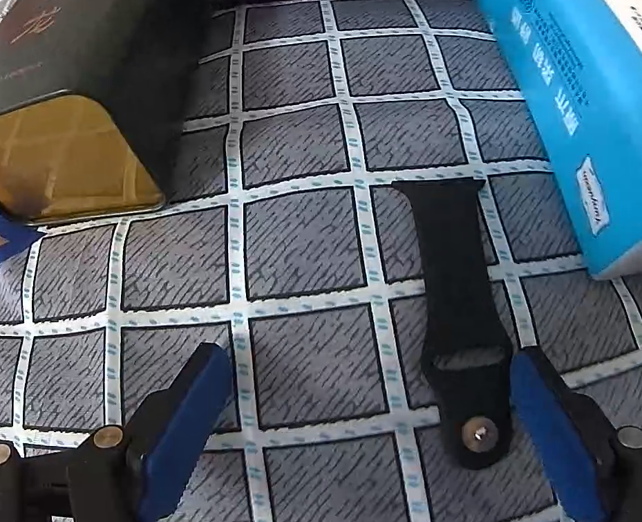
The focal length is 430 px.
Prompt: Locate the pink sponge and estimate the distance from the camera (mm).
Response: This photo doesn't show any pink sponge.

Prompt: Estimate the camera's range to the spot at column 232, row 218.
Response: 139mm

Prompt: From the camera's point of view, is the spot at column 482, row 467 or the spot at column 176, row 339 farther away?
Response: the spot at column 176, row 339

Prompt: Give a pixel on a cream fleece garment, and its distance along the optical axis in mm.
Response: I don't see the cream fleece garment anywhere in the frame.

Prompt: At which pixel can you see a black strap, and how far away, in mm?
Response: column 457, row 284, 127mm

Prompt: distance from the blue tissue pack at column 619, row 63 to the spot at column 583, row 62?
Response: 13mm

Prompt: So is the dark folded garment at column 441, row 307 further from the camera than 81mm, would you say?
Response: I can't answer that: there isn't a dark folded garment in the photo.

